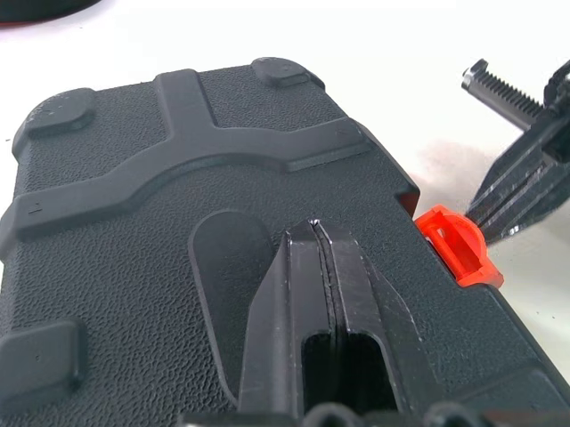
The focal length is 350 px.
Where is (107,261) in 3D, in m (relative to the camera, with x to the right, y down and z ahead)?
(-0.052, 0.014, 0.104)

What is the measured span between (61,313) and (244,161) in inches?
2.99

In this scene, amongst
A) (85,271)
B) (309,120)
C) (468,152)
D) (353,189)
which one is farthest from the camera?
(468,152)

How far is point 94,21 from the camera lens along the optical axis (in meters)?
0.32

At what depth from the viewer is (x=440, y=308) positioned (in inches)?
3.93

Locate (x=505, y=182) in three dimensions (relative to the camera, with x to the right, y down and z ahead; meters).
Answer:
(0.093, -0.014, 0.145)

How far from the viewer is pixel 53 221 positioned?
0.11m

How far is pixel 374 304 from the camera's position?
0.207ft

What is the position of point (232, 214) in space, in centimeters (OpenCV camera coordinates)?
(-1.7, 0.0, 11.6)

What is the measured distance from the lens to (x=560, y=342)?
145 millimetres

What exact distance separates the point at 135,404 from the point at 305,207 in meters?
0.07

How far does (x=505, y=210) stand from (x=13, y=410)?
0.17 meters

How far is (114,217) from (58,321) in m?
0.04

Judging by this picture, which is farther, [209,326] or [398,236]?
[398,236]

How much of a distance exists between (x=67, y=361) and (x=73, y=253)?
34 millimetres

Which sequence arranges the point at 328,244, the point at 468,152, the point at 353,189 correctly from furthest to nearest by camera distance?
the point at 468,152, the point at 353,189, the point at 328,244

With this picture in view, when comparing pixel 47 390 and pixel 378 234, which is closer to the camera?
pixel 47 390

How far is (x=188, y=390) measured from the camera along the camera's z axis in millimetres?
81

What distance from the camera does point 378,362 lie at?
56 millimetres

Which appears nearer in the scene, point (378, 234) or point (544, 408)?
point (544, 408)

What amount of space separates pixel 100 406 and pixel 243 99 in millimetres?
127

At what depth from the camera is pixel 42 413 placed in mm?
82

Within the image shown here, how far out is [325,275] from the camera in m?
0.07
